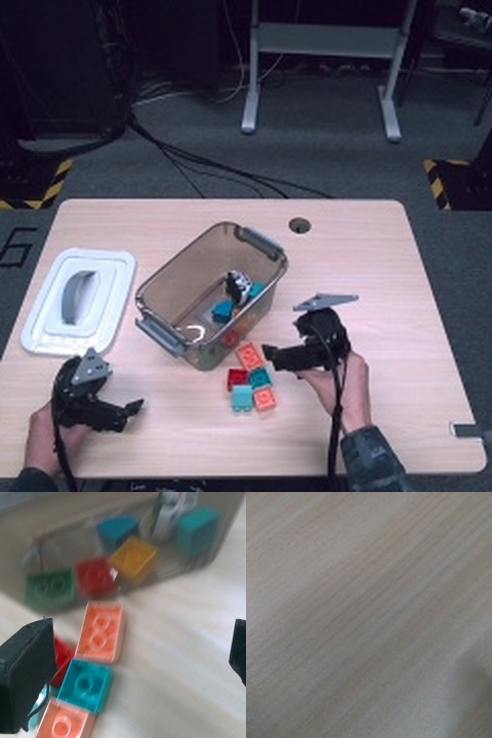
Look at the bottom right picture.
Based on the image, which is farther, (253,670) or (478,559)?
(478,559)

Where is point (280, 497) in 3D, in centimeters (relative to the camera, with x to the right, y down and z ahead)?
(-3.2, -4.3, 12.5)

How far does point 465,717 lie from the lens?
0.101 meters

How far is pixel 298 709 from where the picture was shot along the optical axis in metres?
0.095

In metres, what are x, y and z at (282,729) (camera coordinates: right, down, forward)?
(-0.023, 0.031, 0.092)

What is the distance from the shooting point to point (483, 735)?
0.100m

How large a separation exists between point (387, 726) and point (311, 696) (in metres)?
0.022

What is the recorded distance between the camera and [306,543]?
0.388 feet

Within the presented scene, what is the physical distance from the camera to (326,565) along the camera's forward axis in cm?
11.5

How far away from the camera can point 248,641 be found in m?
0.101

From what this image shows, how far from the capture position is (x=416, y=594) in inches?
4.56

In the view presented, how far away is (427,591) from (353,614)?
0.084 ft

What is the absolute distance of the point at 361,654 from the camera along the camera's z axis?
0.104 meters

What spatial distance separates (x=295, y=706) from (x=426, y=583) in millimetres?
57

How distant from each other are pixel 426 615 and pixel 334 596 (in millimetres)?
29

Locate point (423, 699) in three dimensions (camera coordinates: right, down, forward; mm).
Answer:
(14, 24, 102)

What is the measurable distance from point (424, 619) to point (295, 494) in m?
0.065

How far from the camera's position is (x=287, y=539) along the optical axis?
118mm

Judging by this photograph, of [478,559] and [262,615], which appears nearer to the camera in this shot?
[262,615]

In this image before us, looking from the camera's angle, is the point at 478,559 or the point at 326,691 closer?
the point at 326,691

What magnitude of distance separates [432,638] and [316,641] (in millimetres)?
35
